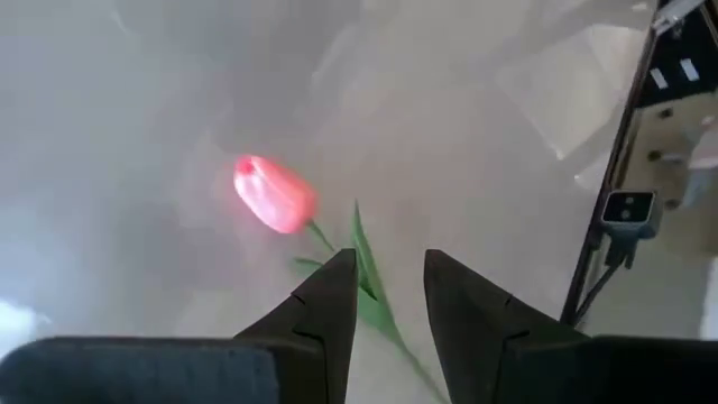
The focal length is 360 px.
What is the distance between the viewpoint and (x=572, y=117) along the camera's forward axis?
0.392 meters

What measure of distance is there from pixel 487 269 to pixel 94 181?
283 mm

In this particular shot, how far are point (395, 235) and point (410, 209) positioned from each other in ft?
0.077

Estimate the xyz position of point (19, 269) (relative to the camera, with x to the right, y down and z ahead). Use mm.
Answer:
(-152, 29, 161)

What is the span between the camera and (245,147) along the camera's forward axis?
8.40 inches

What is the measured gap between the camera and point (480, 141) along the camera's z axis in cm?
31.6

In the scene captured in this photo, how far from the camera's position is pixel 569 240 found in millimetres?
377

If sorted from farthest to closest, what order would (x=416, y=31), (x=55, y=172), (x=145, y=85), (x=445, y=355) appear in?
(x=416, y=31) > (x=145, y=85) > (x=55, y=172) > (x=445, y=355)

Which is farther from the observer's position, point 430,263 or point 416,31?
point 416,31

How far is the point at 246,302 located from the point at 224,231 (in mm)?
43

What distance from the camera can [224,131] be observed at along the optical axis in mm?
208

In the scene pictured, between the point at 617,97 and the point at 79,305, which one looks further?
the point at 617,97

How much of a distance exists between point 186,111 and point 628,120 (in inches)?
20.11

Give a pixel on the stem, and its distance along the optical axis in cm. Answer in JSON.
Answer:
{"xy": [371, 285], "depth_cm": 25.3}

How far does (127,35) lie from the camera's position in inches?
7.32

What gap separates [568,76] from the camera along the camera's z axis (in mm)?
393

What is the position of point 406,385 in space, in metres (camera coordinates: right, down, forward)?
(0.033, 0.131, 0.263)

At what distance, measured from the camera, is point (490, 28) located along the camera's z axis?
331 mm
